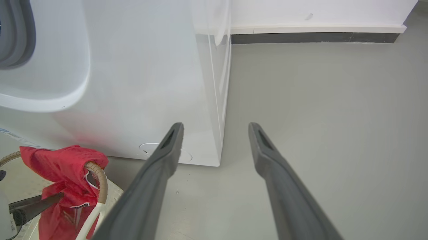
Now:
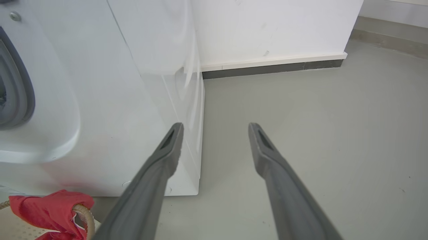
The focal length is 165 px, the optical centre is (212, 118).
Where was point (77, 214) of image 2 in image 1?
[89, 172]
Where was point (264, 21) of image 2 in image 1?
out of view
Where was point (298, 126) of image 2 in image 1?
[338, 105]
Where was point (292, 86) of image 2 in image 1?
[334, 60]
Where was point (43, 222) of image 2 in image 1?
[55, 176]
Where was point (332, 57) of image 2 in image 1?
[386, 30]
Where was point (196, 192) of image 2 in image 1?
[217, 164]
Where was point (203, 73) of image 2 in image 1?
[232, 36]
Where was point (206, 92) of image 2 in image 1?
[233, 59]
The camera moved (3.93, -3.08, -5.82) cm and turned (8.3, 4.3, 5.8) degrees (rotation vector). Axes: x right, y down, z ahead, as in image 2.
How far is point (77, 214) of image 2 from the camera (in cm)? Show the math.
Match in image 1: (89, 172)
Lens distortion: too large to triangulate
Estimated depth: about 32.1 cm
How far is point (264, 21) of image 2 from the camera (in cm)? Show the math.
Match in image 1: out of view, so can't triangulate
Estimated depth: about 66.6 cm
